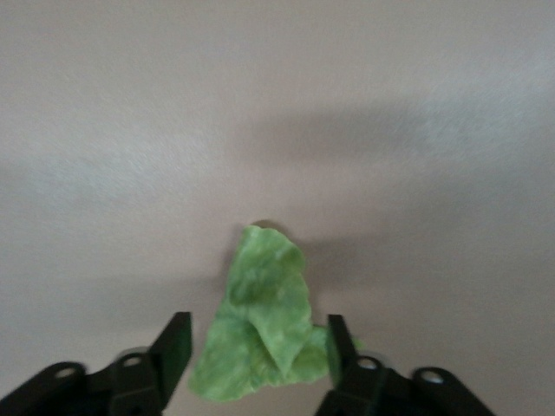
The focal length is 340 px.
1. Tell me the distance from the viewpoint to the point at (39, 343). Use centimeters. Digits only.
22.7
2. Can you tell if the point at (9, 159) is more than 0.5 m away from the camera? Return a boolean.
false
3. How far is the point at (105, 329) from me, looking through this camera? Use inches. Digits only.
8.9
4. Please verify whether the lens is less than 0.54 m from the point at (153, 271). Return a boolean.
true
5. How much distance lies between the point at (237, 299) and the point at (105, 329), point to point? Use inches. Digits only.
3.8
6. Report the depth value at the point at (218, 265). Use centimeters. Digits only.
22.1
